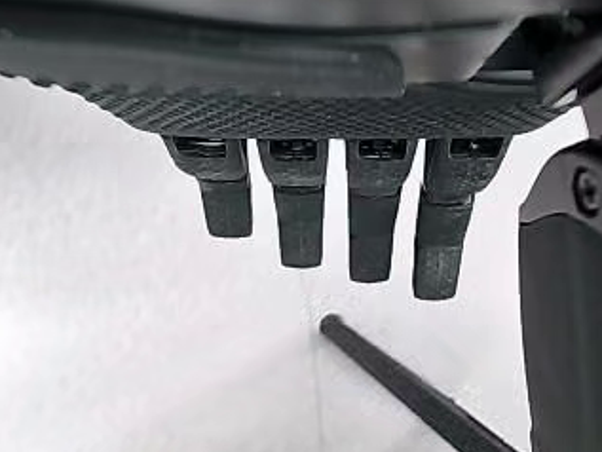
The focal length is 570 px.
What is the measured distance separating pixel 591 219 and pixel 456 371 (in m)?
0.81

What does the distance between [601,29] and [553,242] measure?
2.8 cm

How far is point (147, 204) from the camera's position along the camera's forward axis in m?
0.56

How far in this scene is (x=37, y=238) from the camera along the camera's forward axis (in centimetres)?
52.9

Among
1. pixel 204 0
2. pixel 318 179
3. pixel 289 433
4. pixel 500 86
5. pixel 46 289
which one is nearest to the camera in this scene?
pixel 204 0

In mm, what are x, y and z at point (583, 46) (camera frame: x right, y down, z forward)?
(31, -19, 65)

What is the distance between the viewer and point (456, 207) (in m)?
0.15

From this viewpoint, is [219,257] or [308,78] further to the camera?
[219,257]

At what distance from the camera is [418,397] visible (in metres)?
0.53

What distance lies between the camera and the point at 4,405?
0.55 metres

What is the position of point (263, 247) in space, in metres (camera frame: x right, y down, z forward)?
(-0.040, 0.024, 0.628)

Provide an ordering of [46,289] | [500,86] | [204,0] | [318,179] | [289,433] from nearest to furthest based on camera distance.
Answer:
[204,0] → [500,86] → [318,179] → [46,289] → [289,433]

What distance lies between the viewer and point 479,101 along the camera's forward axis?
0.08 meters

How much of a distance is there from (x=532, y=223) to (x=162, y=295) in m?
0.54

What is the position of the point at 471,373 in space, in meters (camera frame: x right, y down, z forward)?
(0.261, 0.222, 0.842)

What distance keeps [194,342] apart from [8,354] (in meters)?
0.18

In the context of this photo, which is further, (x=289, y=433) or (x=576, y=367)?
(x=289, y=433)

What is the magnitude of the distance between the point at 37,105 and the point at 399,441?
0.62 metres

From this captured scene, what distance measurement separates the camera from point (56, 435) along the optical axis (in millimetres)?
572

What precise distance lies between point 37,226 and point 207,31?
0.52 m

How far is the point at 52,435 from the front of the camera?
1.875 feet

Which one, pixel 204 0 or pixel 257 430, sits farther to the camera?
pixel 257 430

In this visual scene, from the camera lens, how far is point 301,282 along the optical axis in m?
0.66
